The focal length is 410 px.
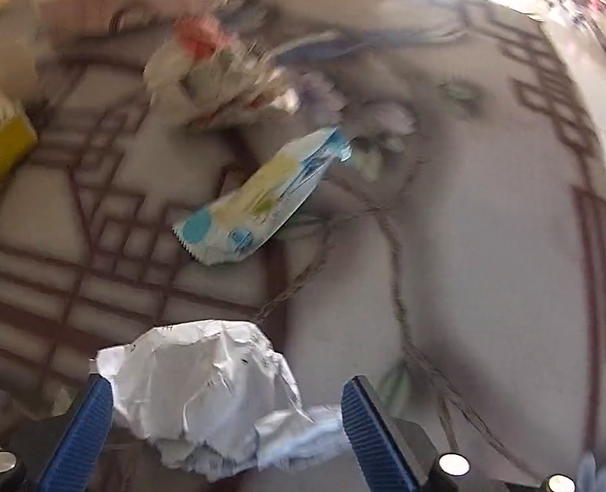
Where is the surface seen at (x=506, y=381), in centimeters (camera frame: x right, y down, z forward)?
(10.8, 6.5, 18.2)

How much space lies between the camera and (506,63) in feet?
1.022

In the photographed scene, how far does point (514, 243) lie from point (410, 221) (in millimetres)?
69

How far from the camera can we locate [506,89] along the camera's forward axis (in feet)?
0.957

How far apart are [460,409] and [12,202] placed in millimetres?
285

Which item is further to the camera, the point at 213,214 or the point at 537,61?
the point at 537,61

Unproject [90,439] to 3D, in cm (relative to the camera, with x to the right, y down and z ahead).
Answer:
(-5.2, 4.9, 8.4)

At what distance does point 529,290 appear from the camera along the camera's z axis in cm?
20.7

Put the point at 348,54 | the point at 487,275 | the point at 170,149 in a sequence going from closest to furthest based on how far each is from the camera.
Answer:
the point at 487,275 → the point at 170,149 → the point at 348,54

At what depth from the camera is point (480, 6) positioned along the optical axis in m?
0.365

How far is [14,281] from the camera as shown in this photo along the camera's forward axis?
0.186 metres

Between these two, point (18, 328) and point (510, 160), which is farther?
point (510, 160)

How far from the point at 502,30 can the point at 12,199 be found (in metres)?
0.461

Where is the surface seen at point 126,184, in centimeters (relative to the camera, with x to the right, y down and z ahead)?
(-10.2, -3.8, 22.0)

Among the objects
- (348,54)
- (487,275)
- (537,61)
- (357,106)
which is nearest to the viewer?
(487,275)

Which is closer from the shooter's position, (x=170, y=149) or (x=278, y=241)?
(x=278, y=241)

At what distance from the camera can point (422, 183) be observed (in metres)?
0.234

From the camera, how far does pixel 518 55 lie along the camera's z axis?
32.3 centimetres

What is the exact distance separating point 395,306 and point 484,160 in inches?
4.98

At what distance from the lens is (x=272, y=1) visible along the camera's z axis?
1.071ft

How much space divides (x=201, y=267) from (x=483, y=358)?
15.2 centimetres

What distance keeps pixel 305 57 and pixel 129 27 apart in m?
0.154

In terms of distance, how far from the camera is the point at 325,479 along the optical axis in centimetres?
15.6
